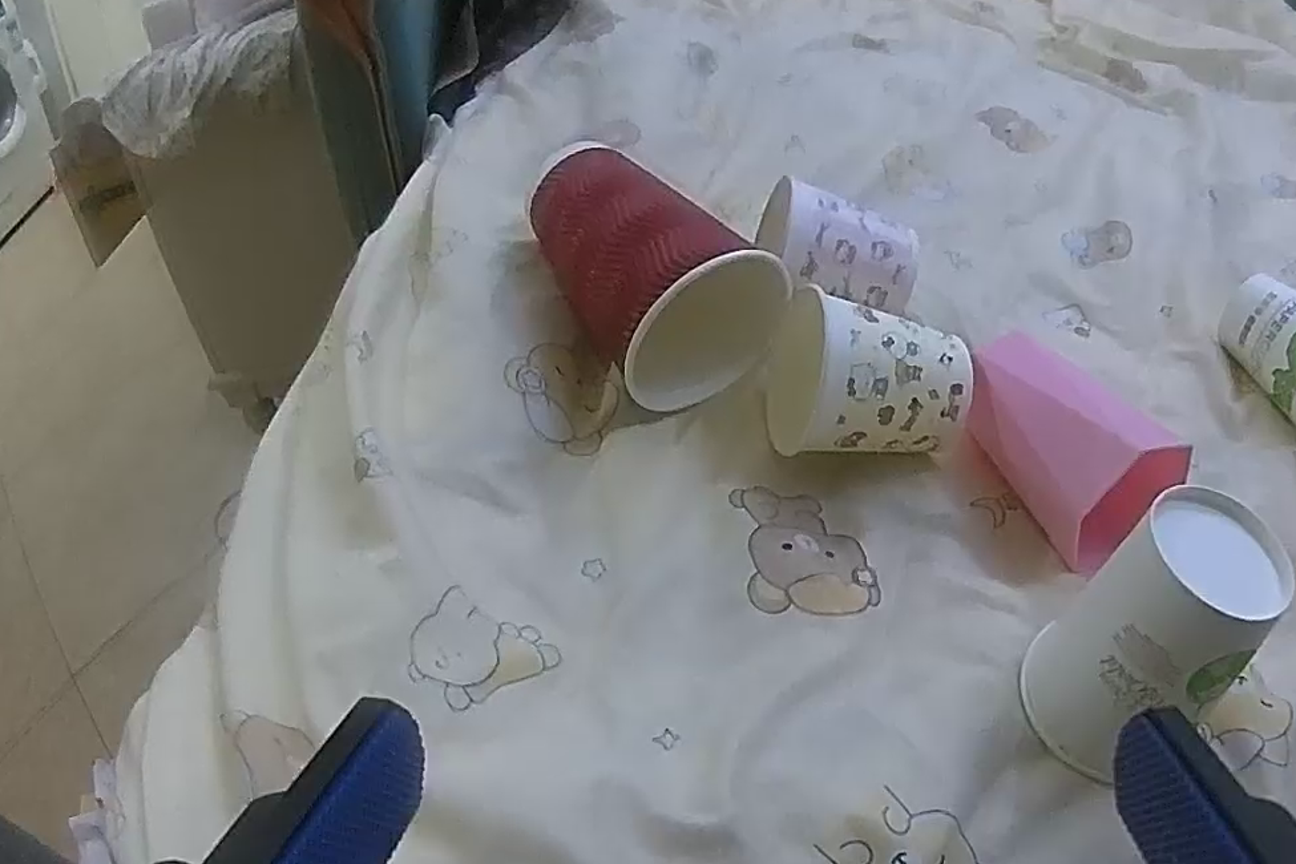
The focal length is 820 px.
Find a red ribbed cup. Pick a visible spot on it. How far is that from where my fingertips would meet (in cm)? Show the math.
Where the fingertips would meet: at (763, 688), depth: about 13.1 cm
Red ribbed cup: at (667, 291), depth: about 31.4 cm
Ahead = object depth - fingertip depth = 31.4 - 13.1 = 18.3 cm
Right of the fingertips: about -3.8 cm
Down from the fingertips: about -10.7 cm
Distance = sqrt(ahead^2 + right^2 + down^2) = sqrt(18.3^2 + (-3.8)^2 + (-10.7)^2) = 21.5 cm
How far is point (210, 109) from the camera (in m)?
0.63
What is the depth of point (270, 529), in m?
0.30
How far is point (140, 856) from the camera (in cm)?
18.2
